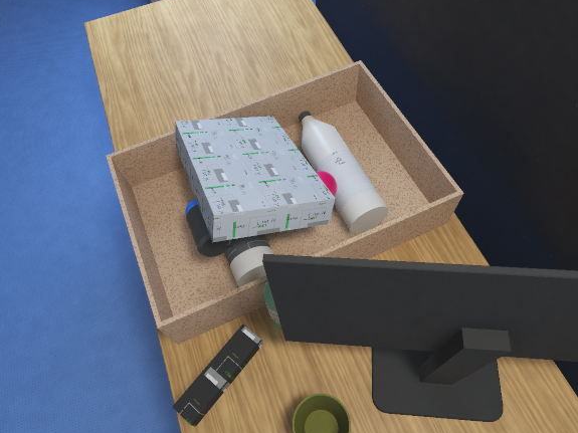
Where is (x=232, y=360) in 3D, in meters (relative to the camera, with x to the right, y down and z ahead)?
(-0.100, 0.256, 0.779)

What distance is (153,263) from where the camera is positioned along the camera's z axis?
885 mm

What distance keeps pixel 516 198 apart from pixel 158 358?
125.5 centimetres

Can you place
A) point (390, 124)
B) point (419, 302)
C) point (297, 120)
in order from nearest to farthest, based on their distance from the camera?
point (419, 302) < point (390, 124) < point (297, 120)

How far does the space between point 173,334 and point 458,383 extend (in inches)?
20.06

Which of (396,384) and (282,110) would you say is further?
(282,110)

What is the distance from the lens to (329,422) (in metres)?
0.751

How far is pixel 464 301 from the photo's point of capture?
0.466m

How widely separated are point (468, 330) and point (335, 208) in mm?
460

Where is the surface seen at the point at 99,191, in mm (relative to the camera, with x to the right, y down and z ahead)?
(-827, -110, 1913)

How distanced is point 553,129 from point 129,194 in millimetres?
817

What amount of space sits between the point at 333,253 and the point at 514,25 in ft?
1.600

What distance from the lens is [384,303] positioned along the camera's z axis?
19.47 inches

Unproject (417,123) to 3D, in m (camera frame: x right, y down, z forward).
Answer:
(0.341, -0.248, 1.166)

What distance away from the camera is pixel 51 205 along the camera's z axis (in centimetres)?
189.2

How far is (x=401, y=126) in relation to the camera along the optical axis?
0.929m

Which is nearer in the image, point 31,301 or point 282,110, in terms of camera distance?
point 282,110

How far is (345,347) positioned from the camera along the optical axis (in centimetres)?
81.5

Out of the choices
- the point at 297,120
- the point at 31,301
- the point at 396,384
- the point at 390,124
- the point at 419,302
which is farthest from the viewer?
the point at 31,301

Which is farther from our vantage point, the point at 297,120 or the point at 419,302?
the point at 297,120

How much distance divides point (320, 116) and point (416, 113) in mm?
267

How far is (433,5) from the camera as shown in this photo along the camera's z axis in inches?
36.27

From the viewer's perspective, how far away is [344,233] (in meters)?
0.926
